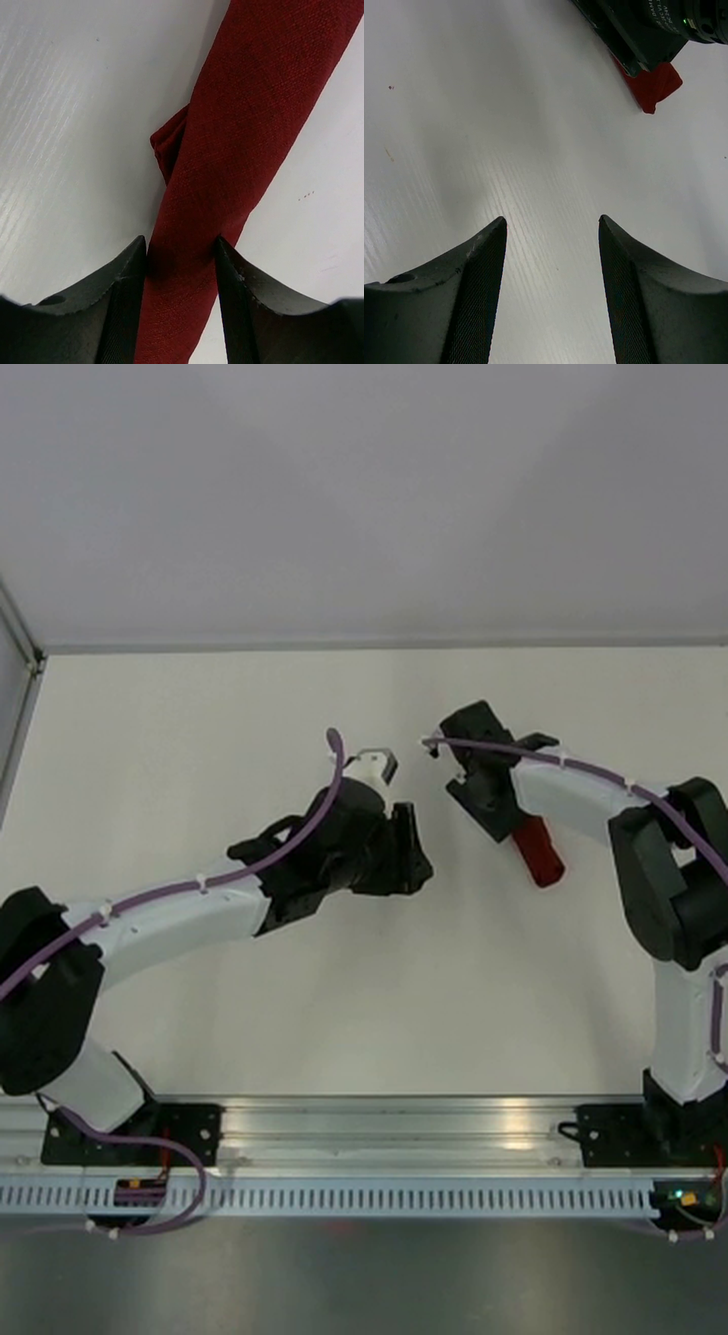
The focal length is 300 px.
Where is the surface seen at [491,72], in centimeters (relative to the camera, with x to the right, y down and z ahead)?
(-4.3, -8.6, 23.5)

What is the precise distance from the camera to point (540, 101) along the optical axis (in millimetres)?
254

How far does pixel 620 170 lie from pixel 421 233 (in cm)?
18.8

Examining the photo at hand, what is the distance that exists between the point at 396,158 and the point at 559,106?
0.137 metres

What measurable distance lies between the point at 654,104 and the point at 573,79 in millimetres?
84

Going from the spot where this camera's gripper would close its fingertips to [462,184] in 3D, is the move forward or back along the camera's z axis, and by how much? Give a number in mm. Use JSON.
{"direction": "forward", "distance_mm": 81}

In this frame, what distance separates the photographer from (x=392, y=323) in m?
0.053

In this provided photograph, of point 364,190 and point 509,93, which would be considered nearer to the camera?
point 364,190

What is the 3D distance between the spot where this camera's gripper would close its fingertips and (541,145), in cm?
11.8

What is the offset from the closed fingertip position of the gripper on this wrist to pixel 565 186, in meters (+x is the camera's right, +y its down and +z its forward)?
(0.016, -0.015, 0.119)

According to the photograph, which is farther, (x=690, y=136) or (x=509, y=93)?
(x=690, y=136)

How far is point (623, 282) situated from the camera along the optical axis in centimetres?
9.4

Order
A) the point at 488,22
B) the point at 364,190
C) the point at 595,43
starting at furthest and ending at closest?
the point at 595,43, the point at 488,22, the point at 364,190

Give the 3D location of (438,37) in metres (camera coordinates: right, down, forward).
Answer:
(-0.078, -0.106, 0.218)

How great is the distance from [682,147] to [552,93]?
16.8 cm

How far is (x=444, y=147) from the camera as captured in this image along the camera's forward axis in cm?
22.3

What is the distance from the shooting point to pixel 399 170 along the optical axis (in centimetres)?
21.2

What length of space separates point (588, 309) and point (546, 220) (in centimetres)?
10.1

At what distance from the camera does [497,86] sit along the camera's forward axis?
23.8cm

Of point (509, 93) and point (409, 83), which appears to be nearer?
point (409, 83)

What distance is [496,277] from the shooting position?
4.79 inches

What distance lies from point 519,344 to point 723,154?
0.317 metres

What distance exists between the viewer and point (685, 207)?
335 mm

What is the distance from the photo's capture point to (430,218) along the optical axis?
0.728 feet

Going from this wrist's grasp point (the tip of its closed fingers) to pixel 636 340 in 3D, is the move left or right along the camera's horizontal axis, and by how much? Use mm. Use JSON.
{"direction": "right", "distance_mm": 22}

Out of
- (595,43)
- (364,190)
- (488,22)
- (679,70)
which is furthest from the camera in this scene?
(679,70)

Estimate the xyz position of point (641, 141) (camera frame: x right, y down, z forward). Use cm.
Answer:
(9.8, -4.2, 30.2)
